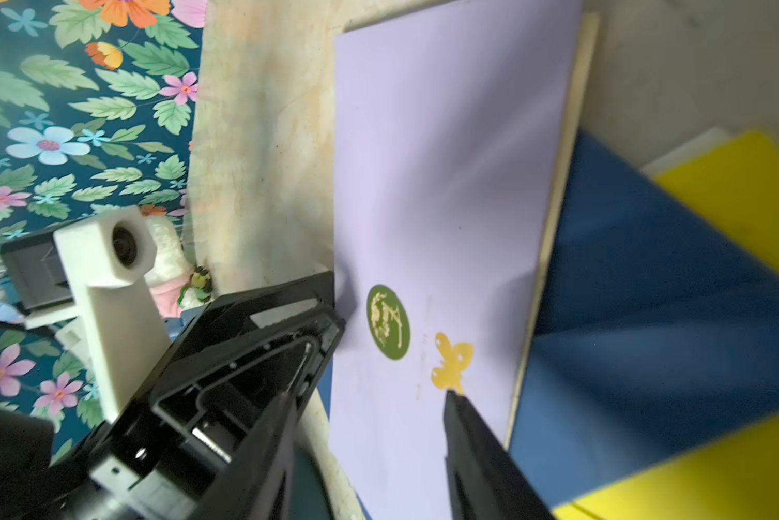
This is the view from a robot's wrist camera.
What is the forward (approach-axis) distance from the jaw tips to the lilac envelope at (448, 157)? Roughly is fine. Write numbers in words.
Five centimetres

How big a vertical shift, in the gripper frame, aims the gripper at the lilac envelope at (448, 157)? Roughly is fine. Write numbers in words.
Five centimetres up

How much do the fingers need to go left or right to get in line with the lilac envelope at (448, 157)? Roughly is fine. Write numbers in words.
Three centimetres to the right

